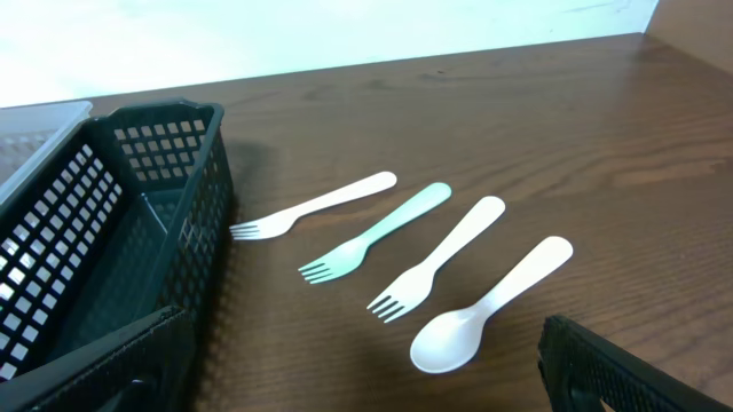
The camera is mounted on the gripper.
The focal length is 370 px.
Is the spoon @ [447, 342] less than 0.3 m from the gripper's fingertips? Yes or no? yes
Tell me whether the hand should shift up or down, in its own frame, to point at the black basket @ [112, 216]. down
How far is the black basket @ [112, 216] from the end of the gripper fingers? 0.331 m
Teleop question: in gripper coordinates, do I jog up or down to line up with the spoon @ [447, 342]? down
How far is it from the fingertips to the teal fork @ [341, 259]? 0.202 m
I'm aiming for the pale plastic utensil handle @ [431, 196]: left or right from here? right
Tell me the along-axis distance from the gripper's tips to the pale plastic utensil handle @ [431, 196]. 0.245 m
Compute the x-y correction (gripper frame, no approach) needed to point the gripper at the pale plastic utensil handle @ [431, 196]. right 0.061 m and down 0.065 m
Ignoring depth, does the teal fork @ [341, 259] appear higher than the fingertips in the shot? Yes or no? yes
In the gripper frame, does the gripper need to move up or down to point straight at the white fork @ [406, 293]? down
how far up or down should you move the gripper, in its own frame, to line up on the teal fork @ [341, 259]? down 0.091 m
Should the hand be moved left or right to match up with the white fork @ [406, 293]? right
